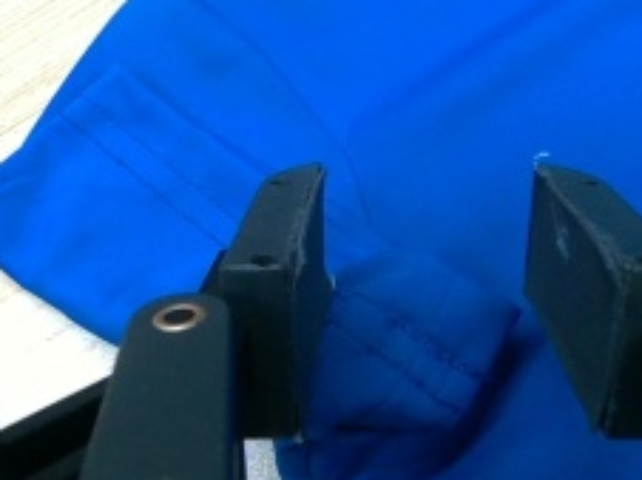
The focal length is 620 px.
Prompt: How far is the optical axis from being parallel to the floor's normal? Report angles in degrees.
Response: 28

